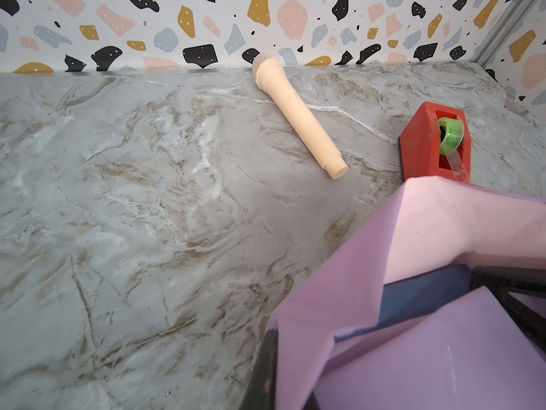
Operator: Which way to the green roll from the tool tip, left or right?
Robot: Right
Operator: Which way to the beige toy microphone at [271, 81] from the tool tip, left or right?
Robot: Left
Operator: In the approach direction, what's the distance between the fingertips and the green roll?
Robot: 9.3 inches
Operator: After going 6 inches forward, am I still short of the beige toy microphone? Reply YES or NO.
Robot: YES
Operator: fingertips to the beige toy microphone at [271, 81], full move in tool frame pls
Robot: Left: 0.5 inches, then up: 3.6 inches, then forward: 13.6 inches
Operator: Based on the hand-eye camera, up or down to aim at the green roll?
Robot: Up
